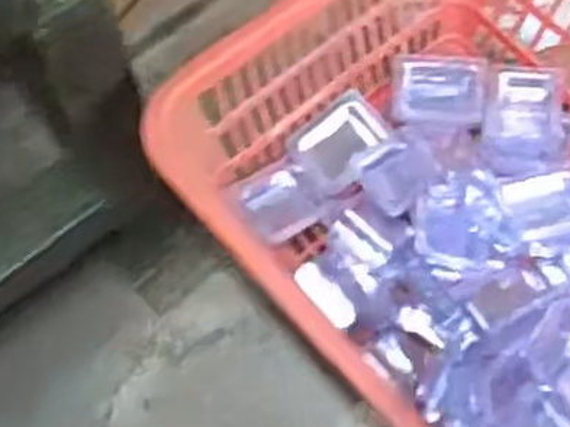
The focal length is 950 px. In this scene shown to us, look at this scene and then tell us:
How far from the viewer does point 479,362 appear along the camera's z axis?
0.743 m

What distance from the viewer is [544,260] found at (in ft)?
2.652

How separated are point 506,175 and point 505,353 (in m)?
0.160

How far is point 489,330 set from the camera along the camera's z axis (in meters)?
0.771

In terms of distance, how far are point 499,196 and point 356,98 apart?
6.40 inches

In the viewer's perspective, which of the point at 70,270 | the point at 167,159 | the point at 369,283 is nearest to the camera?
the point at 167,159

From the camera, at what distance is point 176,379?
3.380ft

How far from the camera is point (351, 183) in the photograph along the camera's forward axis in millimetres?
856

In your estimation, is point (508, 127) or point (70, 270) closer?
point (508, 127)

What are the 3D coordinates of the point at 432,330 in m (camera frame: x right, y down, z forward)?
(0.121, 0.095, 0.764)

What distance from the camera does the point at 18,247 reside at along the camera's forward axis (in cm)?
91.1

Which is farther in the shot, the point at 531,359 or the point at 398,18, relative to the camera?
the point at 398,18

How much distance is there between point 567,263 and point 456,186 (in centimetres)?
11.8

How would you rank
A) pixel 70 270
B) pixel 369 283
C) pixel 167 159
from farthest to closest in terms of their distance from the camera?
pixel 70 270
pixel 369 283
pixel 167 159

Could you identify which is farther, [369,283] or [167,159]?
[369,283]

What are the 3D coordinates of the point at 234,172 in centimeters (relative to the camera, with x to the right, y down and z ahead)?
(-4.3, -3.5, 81.6)

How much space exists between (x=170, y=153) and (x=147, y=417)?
1.358 feet

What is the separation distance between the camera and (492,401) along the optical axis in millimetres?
752

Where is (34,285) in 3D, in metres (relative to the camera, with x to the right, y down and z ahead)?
(-0.253, 0.073, 0.987)

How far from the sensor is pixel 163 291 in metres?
1.032

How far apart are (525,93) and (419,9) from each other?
0.408ft

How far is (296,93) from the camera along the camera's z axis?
823 millimetres

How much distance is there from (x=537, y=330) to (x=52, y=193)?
48.3 centimetres
